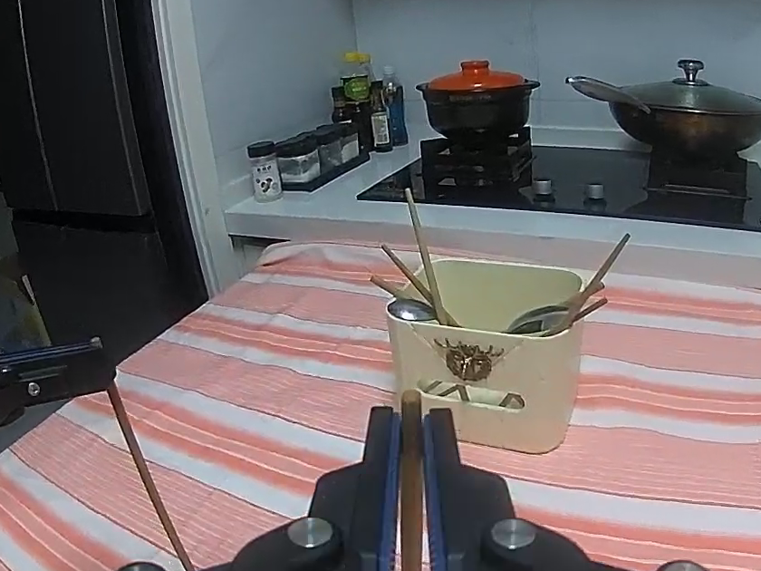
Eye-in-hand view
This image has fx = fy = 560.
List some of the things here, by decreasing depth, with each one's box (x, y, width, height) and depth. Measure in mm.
black pot with orange lid: [418, 60, 121, 82], 991 mm
metal spoon: [387, 298, 51, 25], 484 mm
metal spoon: [505, 304, 64, 32], 459 mm
cream utensil holder: [388, 258, 195, 195], 453 mm

